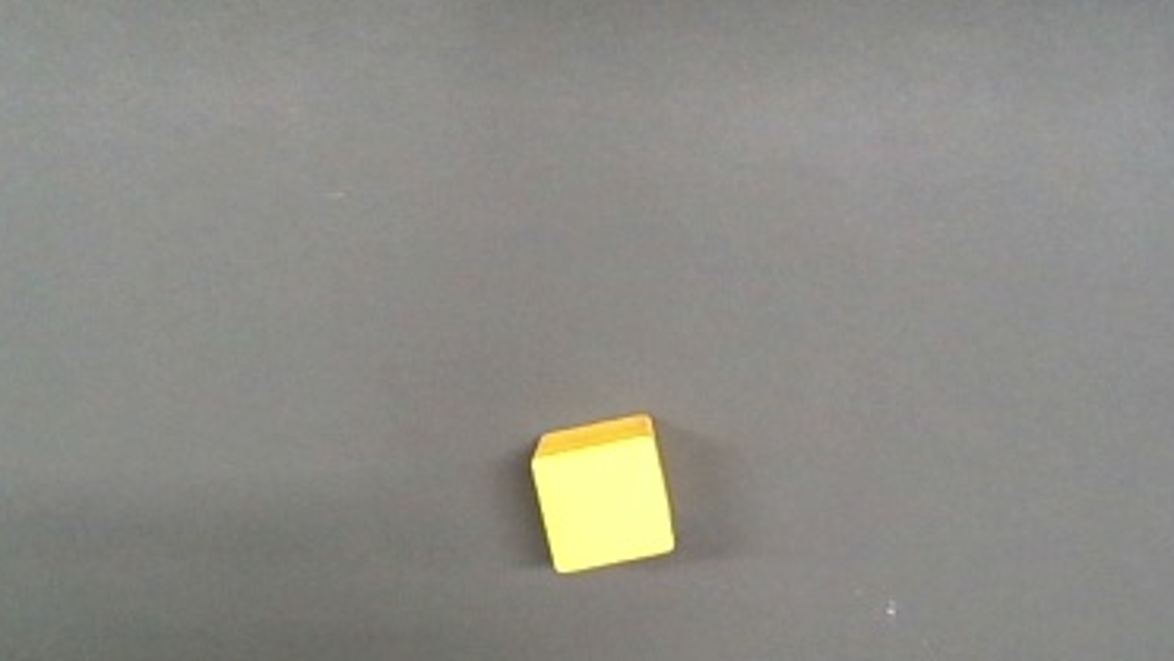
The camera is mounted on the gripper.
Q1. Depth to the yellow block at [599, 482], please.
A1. Estimated at 50.0 centimeters.

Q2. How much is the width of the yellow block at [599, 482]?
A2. I'd put it at 5.0 centimeters.

